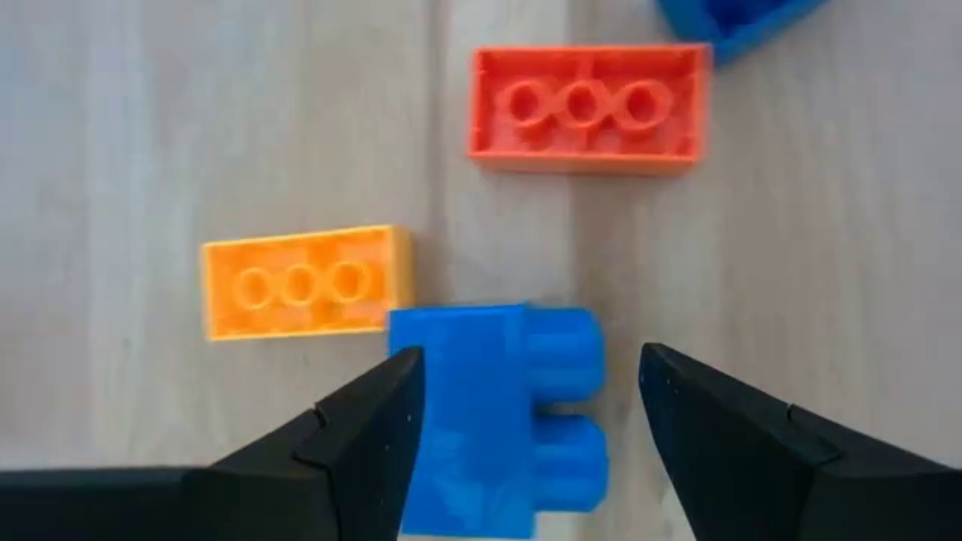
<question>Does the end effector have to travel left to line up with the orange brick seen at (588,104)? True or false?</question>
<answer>False</answer>
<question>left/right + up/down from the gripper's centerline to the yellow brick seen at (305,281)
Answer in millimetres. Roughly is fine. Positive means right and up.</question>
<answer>[-67, 1]</answer>
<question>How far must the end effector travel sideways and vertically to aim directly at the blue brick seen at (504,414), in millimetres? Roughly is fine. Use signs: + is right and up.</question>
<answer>[-5, -24]</answer>
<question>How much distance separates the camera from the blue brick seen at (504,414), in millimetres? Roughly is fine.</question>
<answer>130</answer>
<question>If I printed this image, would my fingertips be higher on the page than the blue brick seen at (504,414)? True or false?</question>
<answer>True</answer>
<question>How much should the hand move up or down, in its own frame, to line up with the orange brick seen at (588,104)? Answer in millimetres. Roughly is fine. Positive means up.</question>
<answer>54</answer>
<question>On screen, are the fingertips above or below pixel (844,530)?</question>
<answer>Above</answer>
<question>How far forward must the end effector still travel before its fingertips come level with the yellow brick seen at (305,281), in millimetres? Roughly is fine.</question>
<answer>47</answer>
